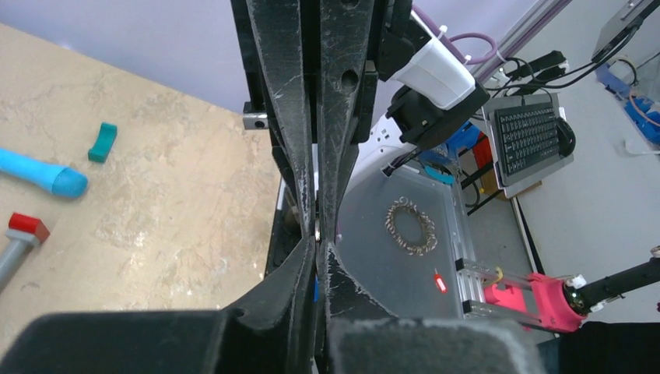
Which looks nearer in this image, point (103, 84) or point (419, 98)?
point (419, 98)

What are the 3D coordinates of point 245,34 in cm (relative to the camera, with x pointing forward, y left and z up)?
(15.6, 4.2, 7.2)

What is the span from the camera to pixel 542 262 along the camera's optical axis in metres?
2.475

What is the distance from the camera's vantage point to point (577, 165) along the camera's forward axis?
2.422 m

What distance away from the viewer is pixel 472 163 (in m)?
2.625

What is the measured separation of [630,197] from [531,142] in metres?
1.963

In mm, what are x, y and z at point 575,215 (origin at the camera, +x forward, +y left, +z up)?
(2348, -1704, -181)

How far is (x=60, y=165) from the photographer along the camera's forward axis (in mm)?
577

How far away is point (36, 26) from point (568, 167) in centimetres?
297.6

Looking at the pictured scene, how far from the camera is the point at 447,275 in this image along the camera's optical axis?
87.1 cm

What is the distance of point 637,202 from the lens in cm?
202.9

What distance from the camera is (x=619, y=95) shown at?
2.314 meters

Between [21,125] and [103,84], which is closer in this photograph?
[21,125]

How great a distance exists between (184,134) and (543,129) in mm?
818

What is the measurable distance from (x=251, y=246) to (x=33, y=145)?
1.360 feet

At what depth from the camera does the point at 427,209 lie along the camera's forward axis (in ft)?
3.181

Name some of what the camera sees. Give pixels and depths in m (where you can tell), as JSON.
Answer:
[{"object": "keys", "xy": [420, 248], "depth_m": 0.868}, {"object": "blue strip", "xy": [316, 291]}]

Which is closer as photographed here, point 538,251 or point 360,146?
point 360,146
